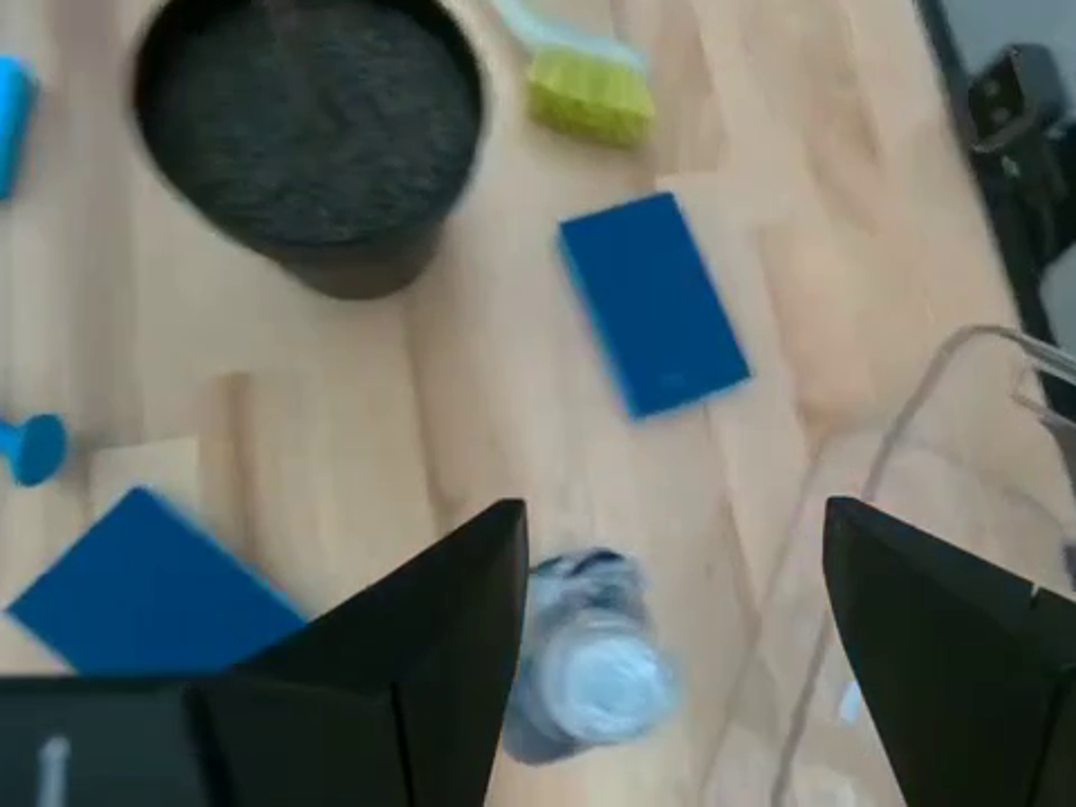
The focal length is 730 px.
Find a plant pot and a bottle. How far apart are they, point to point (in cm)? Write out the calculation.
Plant pot: pixel (353, 238), depth ≈ 25.6 cm
Bottle: pixel (597, 687), depth ≈ 16.3 cm
Gap across the image ≈ 15.2 cm
Depth gap = 25.6 − 16.3 = 9.3 cm
Total distance = √(gap across the image² + depth gap²) = √(15.2² + 9.3²) = 17.8 cm
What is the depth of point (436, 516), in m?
0.323
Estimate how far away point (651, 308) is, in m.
0.354
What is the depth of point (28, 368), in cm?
30.3
